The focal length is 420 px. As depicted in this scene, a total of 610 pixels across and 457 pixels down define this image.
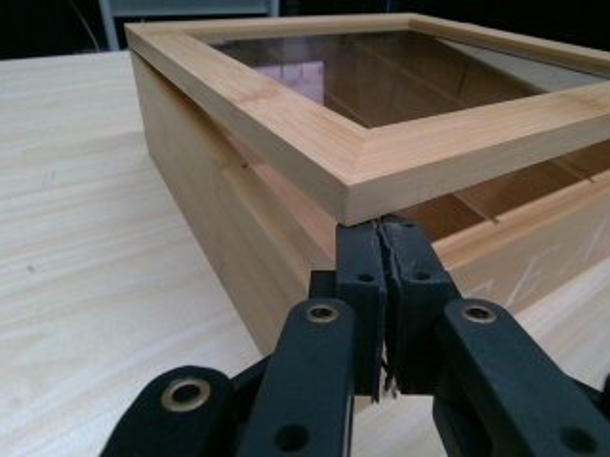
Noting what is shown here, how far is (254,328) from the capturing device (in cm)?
18.7

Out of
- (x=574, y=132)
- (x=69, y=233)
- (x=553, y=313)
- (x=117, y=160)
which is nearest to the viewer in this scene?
(x=574, y=132)

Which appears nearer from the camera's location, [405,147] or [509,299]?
[405,147]

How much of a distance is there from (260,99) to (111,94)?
0.288 meters

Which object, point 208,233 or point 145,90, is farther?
point 145,90

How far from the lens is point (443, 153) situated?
0.100m

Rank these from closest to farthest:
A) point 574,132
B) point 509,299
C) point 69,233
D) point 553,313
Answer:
point 574,132
point 509,299
point 553,313
point 69,233

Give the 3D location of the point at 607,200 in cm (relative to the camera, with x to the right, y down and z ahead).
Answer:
(14.4, -1.3, 18.5)

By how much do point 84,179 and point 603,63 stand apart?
12.61 inches

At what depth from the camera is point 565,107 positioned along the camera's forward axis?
0.152 meters

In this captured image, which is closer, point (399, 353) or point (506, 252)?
point (399, 353)

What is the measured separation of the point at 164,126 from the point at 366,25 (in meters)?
0.174

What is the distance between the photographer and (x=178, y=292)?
0.212 metres

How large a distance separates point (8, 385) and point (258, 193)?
0.406 ft

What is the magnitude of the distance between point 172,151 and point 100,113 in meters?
0.153

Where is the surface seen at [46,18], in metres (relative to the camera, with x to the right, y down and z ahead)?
(-0.940, -0.771, 1.588)

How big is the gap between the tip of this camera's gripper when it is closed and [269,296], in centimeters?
6.1

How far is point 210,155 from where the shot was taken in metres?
0.180

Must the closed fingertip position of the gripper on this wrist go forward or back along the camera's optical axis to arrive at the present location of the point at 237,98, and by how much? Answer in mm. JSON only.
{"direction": "forward", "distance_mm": 35}

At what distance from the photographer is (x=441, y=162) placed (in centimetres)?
9.7

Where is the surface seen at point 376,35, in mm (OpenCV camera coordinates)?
(55, -149, 313)

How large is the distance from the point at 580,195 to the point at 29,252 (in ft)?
0.897

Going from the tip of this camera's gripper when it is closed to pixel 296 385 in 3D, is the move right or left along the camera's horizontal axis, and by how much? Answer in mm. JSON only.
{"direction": "left", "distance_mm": 20}

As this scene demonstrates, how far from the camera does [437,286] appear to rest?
2.94 inches

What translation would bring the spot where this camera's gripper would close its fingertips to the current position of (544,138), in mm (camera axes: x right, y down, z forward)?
(57, -37, 14)

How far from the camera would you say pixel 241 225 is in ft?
0.553

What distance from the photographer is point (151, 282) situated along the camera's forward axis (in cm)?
21.6
